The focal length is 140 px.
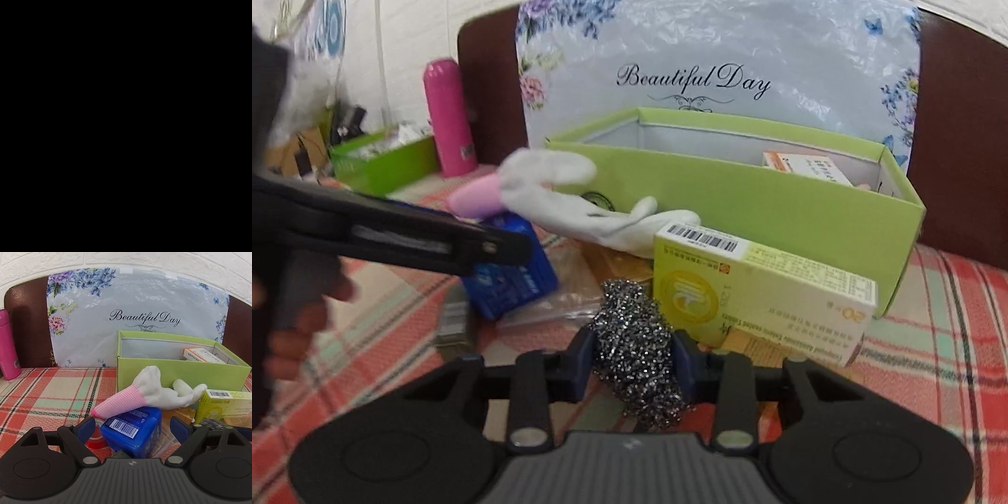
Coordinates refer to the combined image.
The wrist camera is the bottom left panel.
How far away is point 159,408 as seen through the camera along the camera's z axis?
0.157 metres

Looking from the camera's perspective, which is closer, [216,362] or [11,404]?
[11,404]

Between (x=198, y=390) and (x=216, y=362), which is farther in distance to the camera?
(x=216, y=362)

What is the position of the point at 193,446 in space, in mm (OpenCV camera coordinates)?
(38, 38, 68)

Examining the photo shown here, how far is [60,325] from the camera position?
31.0 centimetres

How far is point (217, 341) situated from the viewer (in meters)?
0.350

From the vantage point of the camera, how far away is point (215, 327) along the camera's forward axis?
327mm

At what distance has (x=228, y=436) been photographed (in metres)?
0.072

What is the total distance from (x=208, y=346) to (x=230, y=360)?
0.085 metres

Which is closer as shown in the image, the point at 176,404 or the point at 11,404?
the point at 176,404

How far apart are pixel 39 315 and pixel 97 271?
0.176m

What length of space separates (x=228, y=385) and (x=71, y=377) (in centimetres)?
34.0

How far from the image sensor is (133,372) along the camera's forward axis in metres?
0.213

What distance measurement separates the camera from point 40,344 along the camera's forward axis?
33.4cm

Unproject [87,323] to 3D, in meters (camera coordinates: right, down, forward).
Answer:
(-0.091, -0.129, 0.315)

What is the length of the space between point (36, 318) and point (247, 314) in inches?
24.21

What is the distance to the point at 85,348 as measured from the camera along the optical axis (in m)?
0.350
